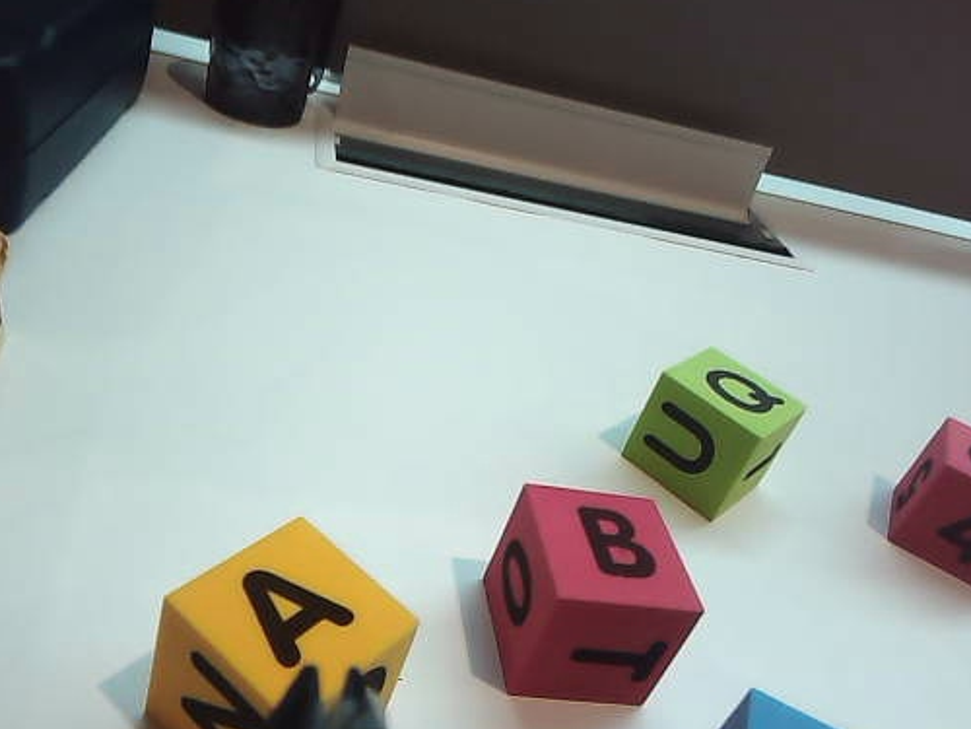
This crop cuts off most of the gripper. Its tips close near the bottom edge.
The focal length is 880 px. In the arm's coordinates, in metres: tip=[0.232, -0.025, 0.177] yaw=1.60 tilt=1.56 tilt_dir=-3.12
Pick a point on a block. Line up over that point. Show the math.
Block: at (278, 652)
Spot straight below the gripper: below the image
Gap right in the image ≈ -0.003 m
Gap up in the image ≈ 0.094 m
Image right, in the arm's axes = (cos(yaw), sin(yaw)) = (cos(1.60), sin(1.60)) = (-0.029, 1.000)
Image up, in the arm's axes = (-sin(yaw), cos(yaw)) = (-1.000, -0.029)
Move = gap right · image right + gap up · image up = -0.003 · (-0.029, 1.000) + 0.094 · (-1.000, -0.029) = (-0.094, -0.006) m
Goal = tip + move = (0.232, -0.025) + (-0.094, -0.006) = (0.138, -0.031) m
Distance to move = √((-0.094)² + (-0.006)²) = 0.094 m
Lined up to begin with (within 0.02 m)? 0.094 ≥ 0.02, so no
